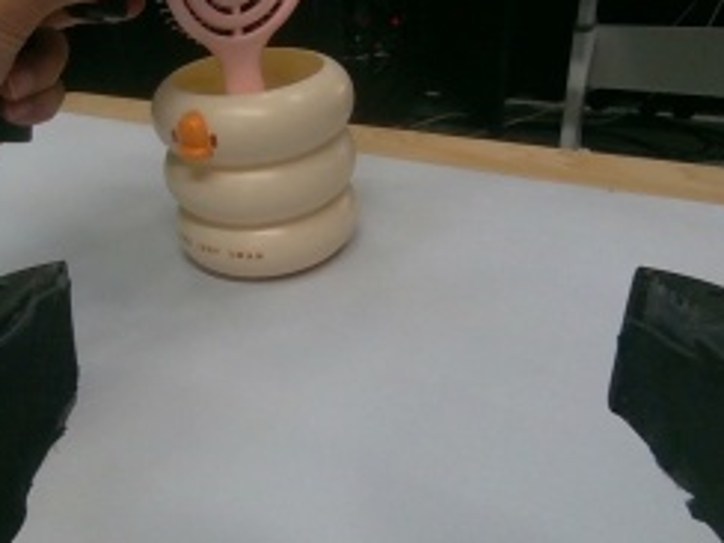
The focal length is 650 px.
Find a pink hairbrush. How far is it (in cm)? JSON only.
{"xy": [232, 4], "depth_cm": 29.0}
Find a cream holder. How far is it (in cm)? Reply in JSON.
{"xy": [262, 152], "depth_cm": 29.8}
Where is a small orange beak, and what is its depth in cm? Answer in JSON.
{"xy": [194, 137], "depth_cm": 29.4}
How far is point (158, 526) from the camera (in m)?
0.221
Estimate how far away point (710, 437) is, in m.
0.073
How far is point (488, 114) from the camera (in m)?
1.733
